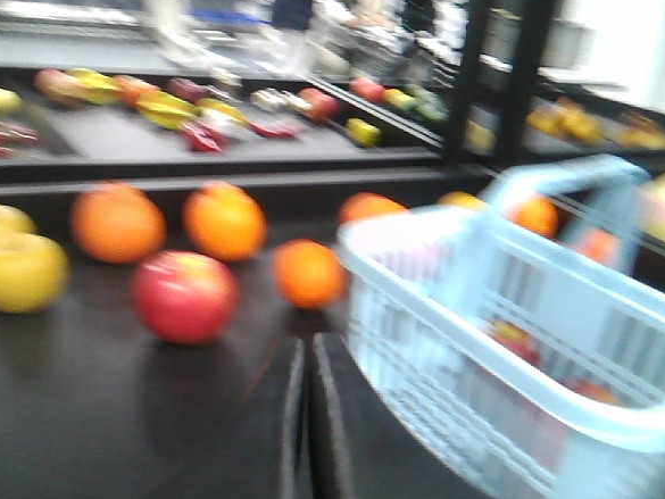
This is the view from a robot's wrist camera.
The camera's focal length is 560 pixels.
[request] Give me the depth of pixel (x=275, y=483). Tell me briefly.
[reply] Close to 7 centimetres.
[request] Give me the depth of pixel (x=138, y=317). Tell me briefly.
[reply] Close to 61 centimetres.
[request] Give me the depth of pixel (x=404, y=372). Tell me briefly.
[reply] Close to 47 centimetres.
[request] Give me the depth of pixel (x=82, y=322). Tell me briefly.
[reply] Close to 58 centimetres.
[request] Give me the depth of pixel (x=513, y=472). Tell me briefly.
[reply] Close to 39 centimetres.
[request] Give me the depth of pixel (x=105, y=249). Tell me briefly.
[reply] Close to 68 centimetres.
